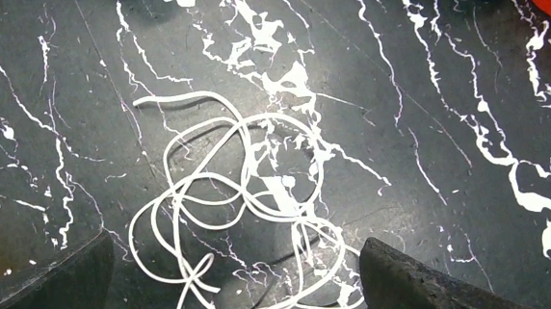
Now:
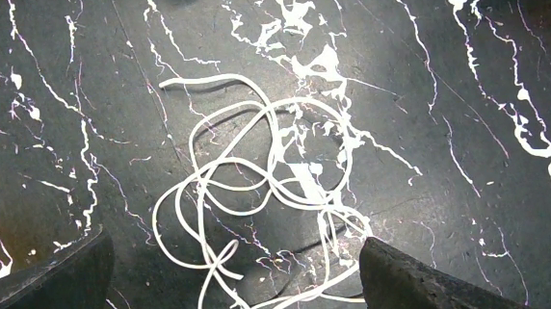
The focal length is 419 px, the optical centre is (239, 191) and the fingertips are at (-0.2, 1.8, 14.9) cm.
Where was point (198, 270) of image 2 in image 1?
[175, 285]
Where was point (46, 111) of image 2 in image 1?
[20, 130]
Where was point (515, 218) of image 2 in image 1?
[480, 225]
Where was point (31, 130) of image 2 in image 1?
[5, 150]
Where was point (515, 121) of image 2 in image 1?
[477, 132]
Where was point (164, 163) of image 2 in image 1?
[139, 179]
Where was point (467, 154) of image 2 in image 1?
[433, 164]
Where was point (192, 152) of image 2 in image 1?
[166, 168]
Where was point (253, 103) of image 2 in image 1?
[226, 119]
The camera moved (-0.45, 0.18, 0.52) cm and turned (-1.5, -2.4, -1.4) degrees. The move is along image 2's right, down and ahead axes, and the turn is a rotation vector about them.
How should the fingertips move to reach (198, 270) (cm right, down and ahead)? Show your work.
Same point in image 1: (175, 285)
Lens distortion: small
Corrected for the turn = (175, 285) rotated by (1.5, 2.4, 1.4) degrees = (191, 272)
Shift in x = 191 - 198 = -7 px, too small to triangulate
Depth by eye ≈ 24.9 cm
Right of the camera = (x - centre x) × depth / focal length = (198 - 239) × 24.9 / 419 = -2.4 cm
Down from the camera = (y - centre y) × depth / focal length = (270 - 191) × 24.9 / 419 = 4.7 cm
From the fingertips = (right, down, depth) - fingertips = (-2.4, 4.7, 24.9) - (-0.2, 1.8, 14.9) = (-2.2, 2.9, 10.0) cm
Between the fingers? no
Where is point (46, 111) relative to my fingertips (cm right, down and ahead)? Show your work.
Same point in image 1: (20, 130)
Lens distortion: small
Corrected for the turn = (20, 130) rotated by (1.5, 2.4, 1.4) degrees = (43, 115)
Shift in y = 115 - 111 = 4 px, too small to triangulate
Depth by eye ≈ 24.4 cm
Right of the camera ≈ -11.4 cm
Down from the camera ≈ -4.7 cm
From the fingertips = (right, down, depth) - fingertips = (-11.4, -4.7, 24.4) - (-0.2, 1.8, 14.9) = (-11.2, -6.5, 9.5) cm
Between the fingers? no
